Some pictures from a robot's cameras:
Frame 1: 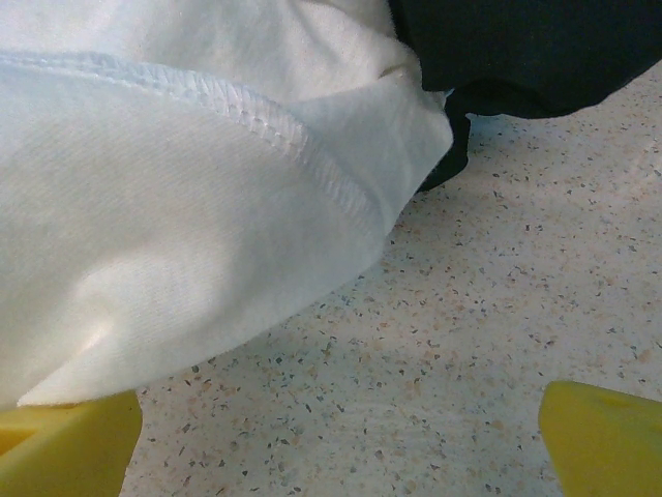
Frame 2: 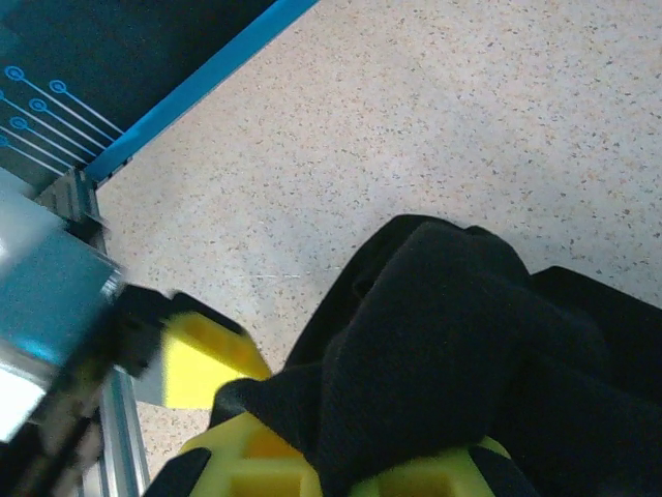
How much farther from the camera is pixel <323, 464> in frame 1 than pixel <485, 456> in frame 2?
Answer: 8.1 centimetres
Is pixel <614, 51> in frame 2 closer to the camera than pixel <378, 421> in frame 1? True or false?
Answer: False
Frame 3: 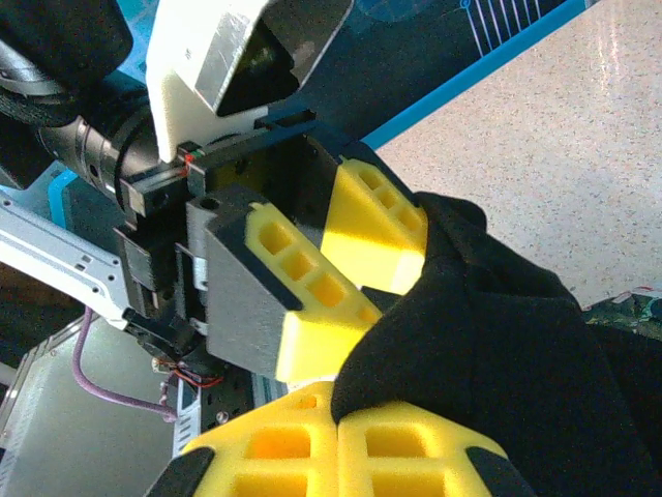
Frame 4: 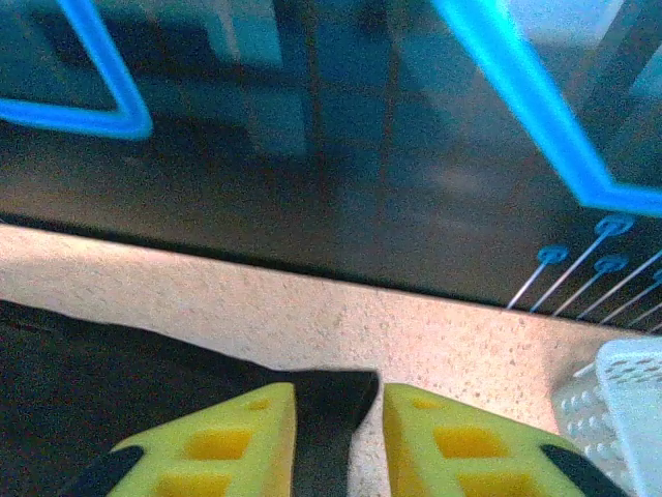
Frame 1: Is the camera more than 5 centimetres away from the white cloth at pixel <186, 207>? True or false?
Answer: True
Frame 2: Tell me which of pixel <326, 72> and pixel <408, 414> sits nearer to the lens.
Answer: Pixel <408, 414>
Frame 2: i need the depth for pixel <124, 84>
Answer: 53.3 centimetres
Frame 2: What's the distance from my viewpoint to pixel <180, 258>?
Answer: 42.3 centimetres
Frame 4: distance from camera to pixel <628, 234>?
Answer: 23.4 centimetres
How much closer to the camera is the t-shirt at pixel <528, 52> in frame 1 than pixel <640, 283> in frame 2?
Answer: 15.9 centimetres
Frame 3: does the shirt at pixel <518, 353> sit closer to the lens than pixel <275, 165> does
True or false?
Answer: True
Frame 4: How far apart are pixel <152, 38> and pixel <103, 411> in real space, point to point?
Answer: 25.5 centimetres
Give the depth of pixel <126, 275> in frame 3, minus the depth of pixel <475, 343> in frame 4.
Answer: -17.7 centimetres
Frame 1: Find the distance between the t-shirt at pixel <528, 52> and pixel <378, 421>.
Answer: 12.6 centimetres
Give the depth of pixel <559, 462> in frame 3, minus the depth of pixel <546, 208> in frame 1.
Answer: -12.6 centimetres
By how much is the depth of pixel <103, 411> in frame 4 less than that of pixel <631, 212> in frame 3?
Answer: 7.7 centimetres
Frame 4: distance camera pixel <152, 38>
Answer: 19.0 centimetres
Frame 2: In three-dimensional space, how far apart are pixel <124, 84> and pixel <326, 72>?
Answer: 29.0 centimetres
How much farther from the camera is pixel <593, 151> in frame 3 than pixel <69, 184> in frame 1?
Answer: 37.3 centimetres
